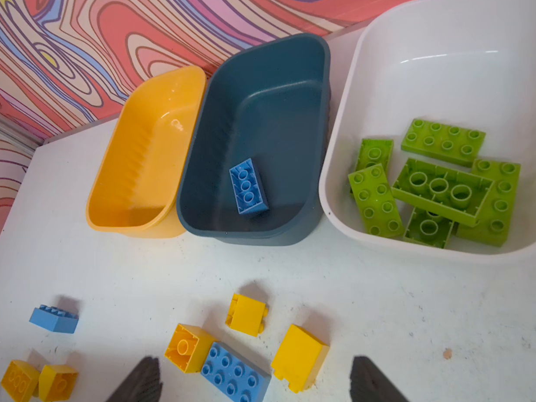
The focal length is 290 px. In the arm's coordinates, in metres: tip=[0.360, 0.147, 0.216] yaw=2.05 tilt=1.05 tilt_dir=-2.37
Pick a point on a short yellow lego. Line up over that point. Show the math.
Short yellow lego: pixel (300, 356)
Spot straight below the gripper: (351, 378)
Error right in the picture ≈ -0.034 m
Error up in the picture ≈ 0.015 m
Picture right, in the arm's axes = (cos(yaw), sin(yaw)) = (cos(2.05), sin(2.05)) = (-0.461, 0.887)
Picture up, in the arm's axes = (-sin(yaw), cos(yaw)) = (-0.887, -0.461)
Move = error right × picture right + error up × picture up = -0.034 × (-0.461, 0.887) + 0.015 × (-0.887, -0.461) = (0.002, -0.037) m
Target = tip + move = (0.360, 0.147) + (0.002, -0.037) = (0.362, 0.110) m
Distance to move = √(0.002² + (-0.037)²) = 0.037 m
Lined up already (within 0.02 m)? 0.037 ≥ 0.02, so no
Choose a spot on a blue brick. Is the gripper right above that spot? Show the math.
Blue brick: pixel (51, 318)
Spot straight below the gripper: (351, 378)
Error right in the picture ≈ -0.387 m
Error up in the picture ≈ 0.073 m
Picture right, in the arm's axes = (cos(yaw), sin(yaw)) = (cos(2.05), sin(2.05)) = (-0.461, 0.887)
Picture up, in the arm's axes = (-sin(yaw), cos(yaw)) = (-0.887, -0.461)
Move = error right × picture right + error up × picture up = -0.387 × (-0.461, 0.887) + 0.073 × (-0.887, -0.461) = (0.114, -0.377) m
Target = tip + move = (0.360, 0.147) + (0.114, -0.377) = (0.474, -0.230) m
Distance to move = √(0.114² + (-0.377)²) = 0.394 m
Lined up (within 0.02 m)? 0.394 ≥ 0.02, so no
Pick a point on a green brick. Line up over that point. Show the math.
Green brick: pixel (451, 144)
Spot straight below the gripper: (351, 378)
Error right in the picture ≈ 0.127 m
Error up in the picture ≈ 0.179 m
Picture right, in the arm's axes = (cos(yaw), sin(yaw)) = (cos(2.05), sin(2.05)) = (-0.461, 0.887)
Picture up, in the arm's axes = (-sin(yaw), cos(yaw)) = (-0.887, -0.461)
Move = error right × picture right + error up × picture up = 0.127 × (-0.461, 0.887) + 0.179 × (-0.887, -0.461) = (-0.217, 0.030) m
Target = tip + move = (0.360, 0.147) + (-0.217, 0.030) = (0.143, 0.177) m
Distance to move = √((-0.217)² + 0.030²) = 0.219 m
Lined up already (within 0.02 m)? 0.219 ≥ 0.02, so no
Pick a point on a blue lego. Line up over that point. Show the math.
Blue lego: pixel (228, 371)
Spot straight below the gripper: (351, 378)
Error right in the picture ≈ -0.110 m
Error up in the picture ≈ 0.007 m
Picture right, in the arm's axes = (cos(yaw), sin(yaw)) = (cos(2.05), sin(2.05)) = (-0.461, 0.887)
Picture up, in the arm's axes = (-sin(yaw), cos(yaw)) = (-0.887, -0.461)
Move = error right × picture right + error up × picture up = -0.110 × (-0.461, 0.887) + 0.007 × (-0.887, -0.461) = (0.045, -0.101) m
Target = tip + move = (0.360, 0.147) + (0.045, -0.101) = (0.405, 0.046) m
Distance to move = √(0.045² + (-0.101)²) = 0.111 m
Lined up already (within 0.02 m)? 0.111 ≥ 0.02, so no
